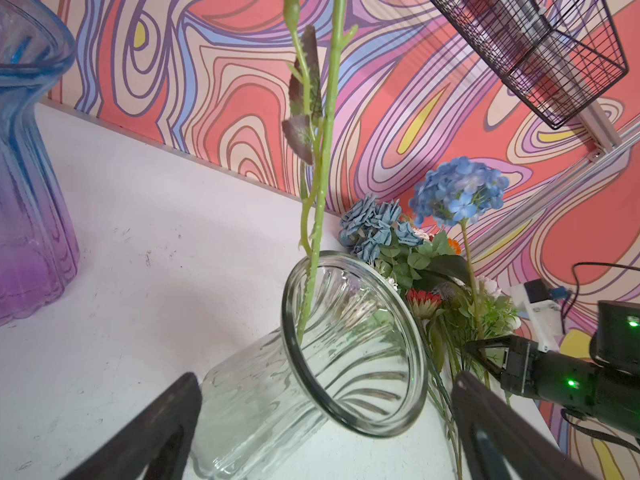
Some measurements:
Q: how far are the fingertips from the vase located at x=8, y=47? Around 24.5 cm, I'd say.
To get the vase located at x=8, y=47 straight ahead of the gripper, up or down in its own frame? Move the gripper up.
